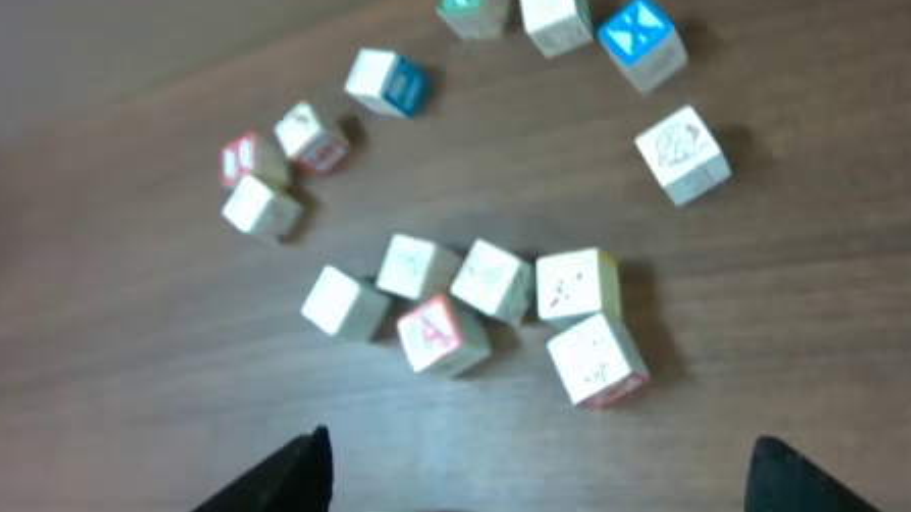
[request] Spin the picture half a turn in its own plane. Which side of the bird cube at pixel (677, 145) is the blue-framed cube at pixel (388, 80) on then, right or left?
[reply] right
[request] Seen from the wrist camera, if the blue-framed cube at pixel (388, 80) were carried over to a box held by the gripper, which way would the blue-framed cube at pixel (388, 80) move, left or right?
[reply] right
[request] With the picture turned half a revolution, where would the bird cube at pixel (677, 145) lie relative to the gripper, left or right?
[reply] left
